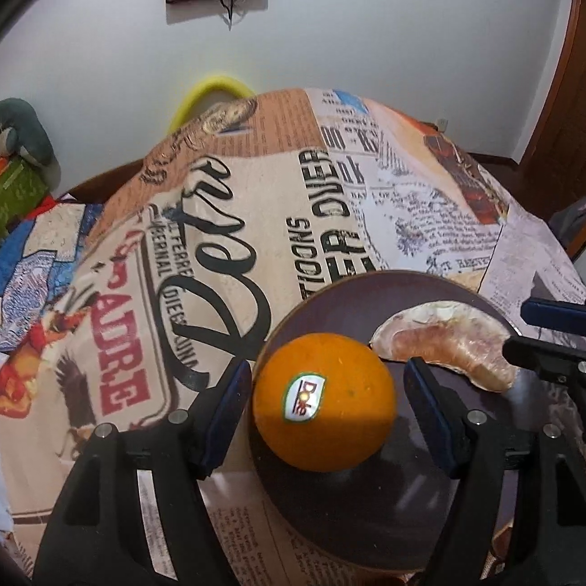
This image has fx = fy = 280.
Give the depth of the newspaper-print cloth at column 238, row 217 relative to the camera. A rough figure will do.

10 in.

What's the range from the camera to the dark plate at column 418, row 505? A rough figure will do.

5 in.

